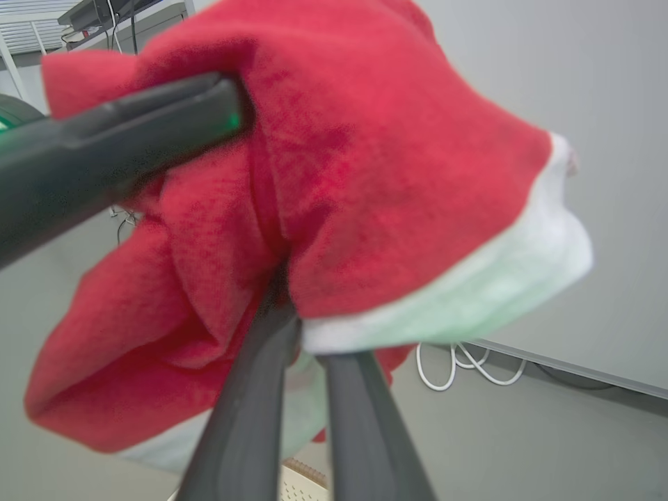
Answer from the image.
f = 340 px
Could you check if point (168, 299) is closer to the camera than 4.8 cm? No.
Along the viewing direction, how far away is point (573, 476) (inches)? 20.1 in or so.
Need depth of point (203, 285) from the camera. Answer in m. Looks like 0.070 m.
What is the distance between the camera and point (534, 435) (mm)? I'd estimate 571 mm.
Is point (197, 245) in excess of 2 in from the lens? Yes.
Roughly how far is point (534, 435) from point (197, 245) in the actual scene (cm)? roughly 68.8 cm
